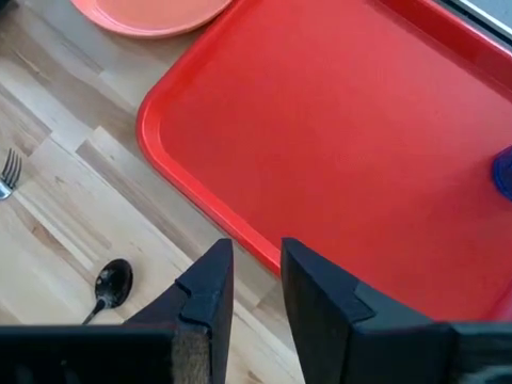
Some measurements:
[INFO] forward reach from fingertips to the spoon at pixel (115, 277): 21.6 centimetres
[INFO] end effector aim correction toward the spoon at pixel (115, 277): Left 12.9 centimetres / down 15.7 centimetres
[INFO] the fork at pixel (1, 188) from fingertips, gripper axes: Left 28.4 centimetres / down 8.5 centimetres / forward 29.6 centimetres
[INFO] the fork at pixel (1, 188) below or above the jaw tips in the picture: Above
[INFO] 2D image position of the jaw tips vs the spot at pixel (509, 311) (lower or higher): Higher
